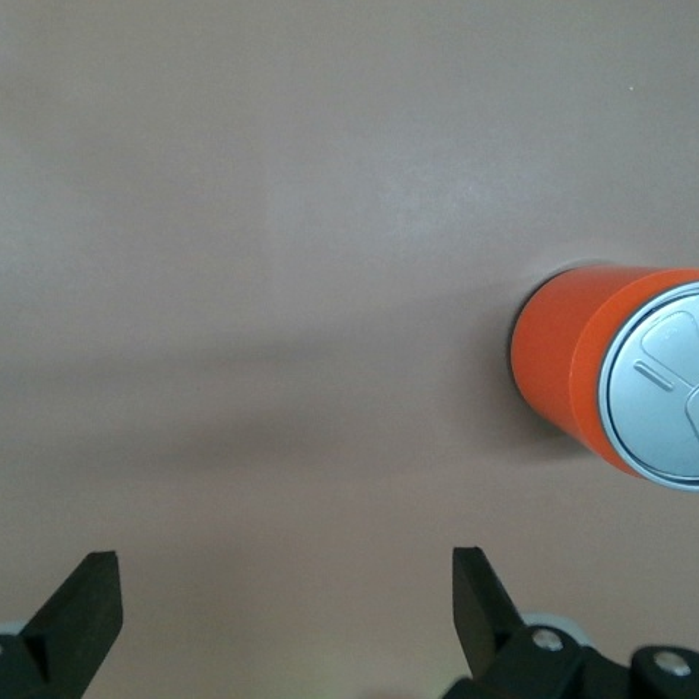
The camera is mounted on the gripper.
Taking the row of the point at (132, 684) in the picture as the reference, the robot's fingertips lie above it.
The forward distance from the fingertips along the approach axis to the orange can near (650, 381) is 26 centimeters.
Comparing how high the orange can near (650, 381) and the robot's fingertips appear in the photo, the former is higher.
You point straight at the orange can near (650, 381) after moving 26 centimeters right and 1 centimeter up.
